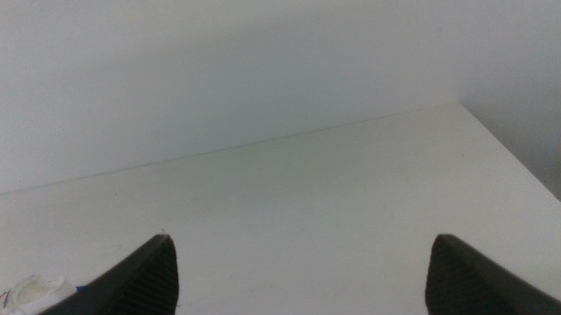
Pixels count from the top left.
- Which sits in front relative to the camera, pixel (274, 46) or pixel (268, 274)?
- Of pixel (268, 274) and pixel (274, 46), the one nearer the lens is pixel (268, 274).
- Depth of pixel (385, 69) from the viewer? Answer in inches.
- Pixel (385, 69) lies at roughly 23.8 inches from the camera.
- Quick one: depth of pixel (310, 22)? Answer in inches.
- The range from the camera to pixel (310, 22) is 22.6 inches.
